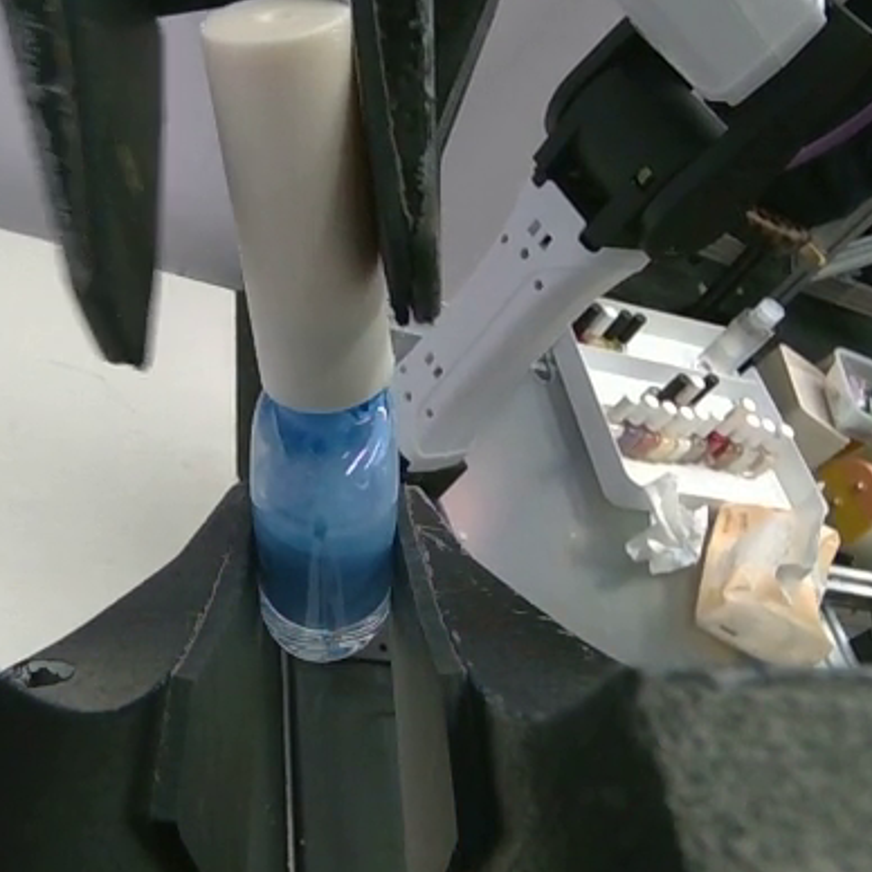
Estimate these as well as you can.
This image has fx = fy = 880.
Ranking the objects by how close they appear to the image's bottom edge, closest first, does the white cap near (x=275, y=50) rank above the small blue bottle near (x=320, y=468)?
no
If the robot collected items in top-down order as shown in the photo, which of the small blue bottle near (x=320, y=468) or the white cap near (x=275, y=50) would be collected earlier?
the white cap
If arms enter from the left and right edges of the photo and the nearer arm always does the grasp, should the right arm take the white cap near (x=275, y=50)?
no
If the photo were rotated a quarter turn clockwise, would the white cap near (x=275, y=50) end up nearer the bottom or top?
top
